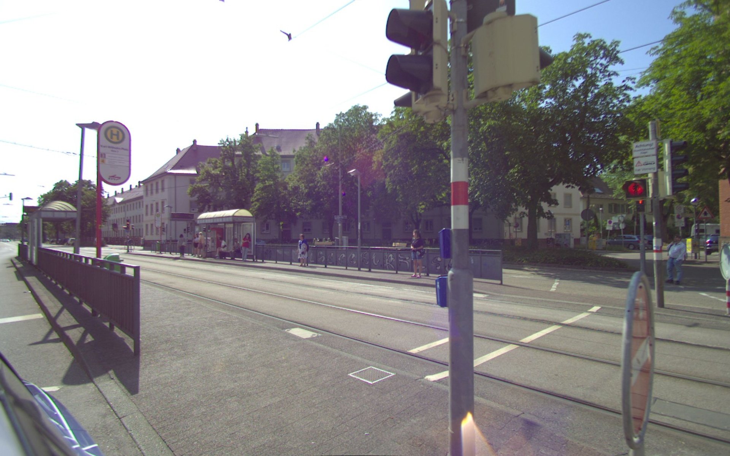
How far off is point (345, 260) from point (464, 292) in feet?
23.9

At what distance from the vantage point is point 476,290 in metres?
9.74

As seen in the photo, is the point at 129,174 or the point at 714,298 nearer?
the point at 129,174

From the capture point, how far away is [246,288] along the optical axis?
11357 mm

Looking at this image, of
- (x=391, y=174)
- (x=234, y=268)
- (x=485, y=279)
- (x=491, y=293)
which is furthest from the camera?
(x=391, y=174)

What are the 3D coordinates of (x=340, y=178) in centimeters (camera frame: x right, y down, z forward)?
(-183, -450, 3647)

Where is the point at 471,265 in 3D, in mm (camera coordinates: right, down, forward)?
(3522, 1191, 11888)

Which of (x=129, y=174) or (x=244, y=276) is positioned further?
(x=244, y=276)

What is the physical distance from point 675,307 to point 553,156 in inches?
445

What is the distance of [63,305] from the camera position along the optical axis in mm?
7517

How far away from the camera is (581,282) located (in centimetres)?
1394

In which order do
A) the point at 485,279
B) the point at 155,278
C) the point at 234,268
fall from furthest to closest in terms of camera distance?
the point at 234,268 > the point at 155,278 > the point at 485,279

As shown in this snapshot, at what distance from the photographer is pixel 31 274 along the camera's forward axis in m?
15.4

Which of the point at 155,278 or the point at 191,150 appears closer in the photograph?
the point at 155,278

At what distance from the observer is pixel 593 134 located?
17180 millimetres

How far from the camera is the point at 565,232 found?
4731 centimetres

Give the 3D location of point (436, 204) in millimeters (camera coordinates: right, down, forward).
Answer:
(6275, -1784, 30751)

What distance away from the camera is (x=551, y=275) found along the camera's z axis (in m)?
16.5

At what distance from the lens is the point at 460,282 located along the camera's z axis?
11.7m

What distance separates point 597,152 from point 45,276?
22.1 metres

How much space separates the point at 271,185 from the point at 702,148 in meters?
36.7

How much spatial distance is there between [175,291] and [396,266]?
295 inches

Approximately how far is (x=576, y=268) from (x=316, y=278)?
38.9ft
